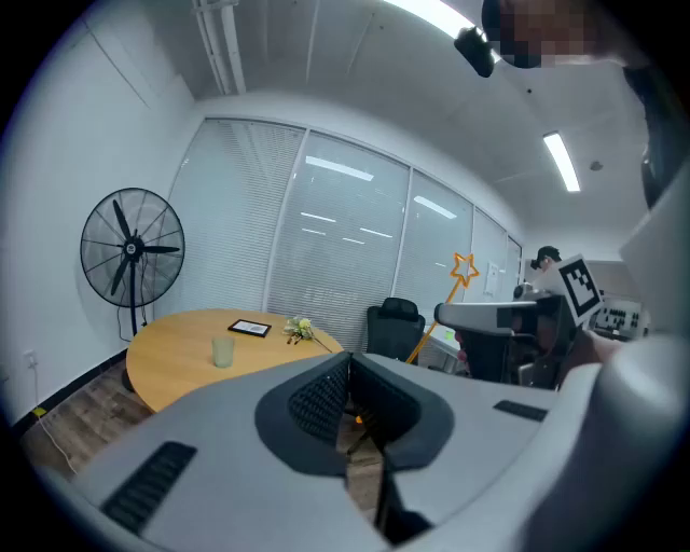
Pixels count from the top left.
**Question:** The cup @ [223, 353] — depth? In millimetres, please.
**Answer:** That's 433 mm.

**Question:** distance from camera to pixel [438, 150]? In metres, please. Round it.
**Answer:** I'd estimate 1.62 m.

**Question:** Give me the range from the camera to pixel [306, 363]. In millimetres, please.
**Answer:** Somewhere near 91 mm.

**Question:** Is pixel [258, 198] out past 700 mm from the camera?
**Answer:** yes

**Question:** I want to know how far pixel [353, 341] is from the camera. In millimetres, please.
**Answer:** Close to 1418 mm.

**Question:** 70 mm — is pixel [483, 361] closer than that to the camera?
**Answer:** no

